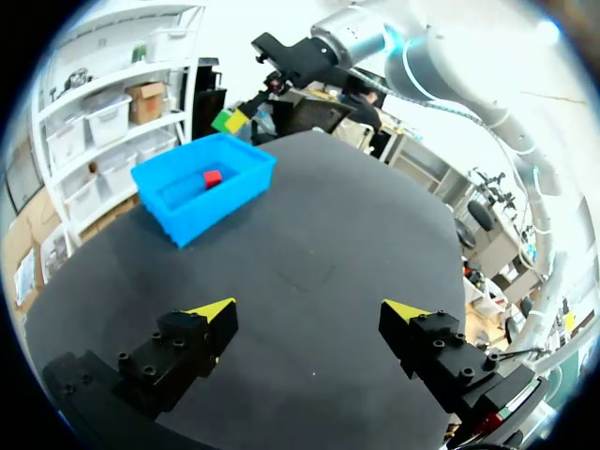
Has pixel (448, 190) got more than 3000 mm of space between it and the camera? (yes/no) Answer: No.
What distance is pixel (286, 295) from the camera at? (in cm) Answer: That's 25 cm.
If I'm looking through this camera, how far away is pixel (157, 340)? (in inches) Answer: 2 in, roughly.
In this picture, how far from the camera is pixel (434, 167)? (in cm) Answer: Around 228 cm.
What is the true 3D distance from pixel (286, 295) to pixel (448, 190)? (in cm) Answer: 283 cm or so.
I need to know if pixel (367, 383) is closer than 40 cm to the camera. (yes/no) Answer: Yes.
